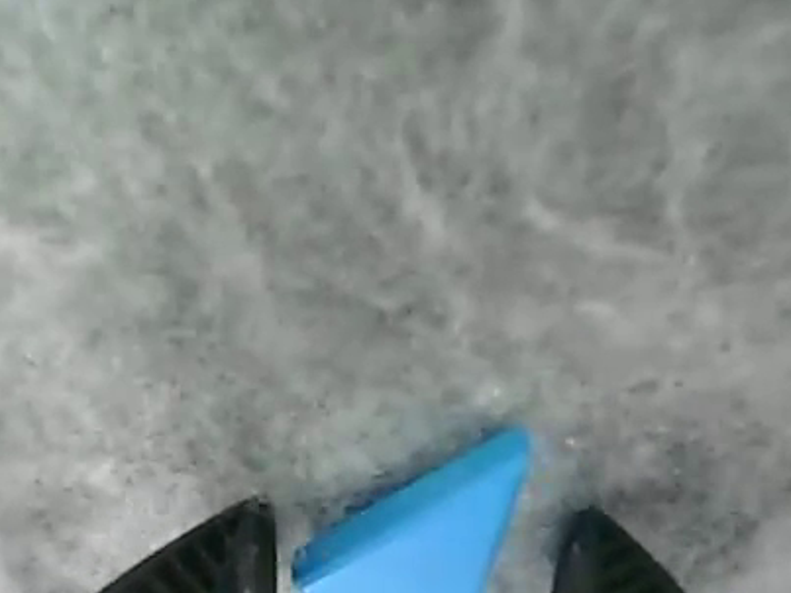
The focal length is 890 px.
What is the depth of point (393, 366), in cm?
10.9
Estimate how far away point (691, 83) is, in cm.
9.3
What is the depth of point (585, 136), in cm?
9.6
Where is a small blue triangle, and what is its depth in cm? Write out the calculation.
Pixel: (419, 568)
Endpoints: (332, 526), (486, 584)
Size in pixels = sqrt((486 - 332)**2 + (584 - 526)**2) = 165 px
True size ~ 2.1 cm
Depth = focal length * true size / size in pixels = 890 * 2.1 / 165 = 11.3 cm
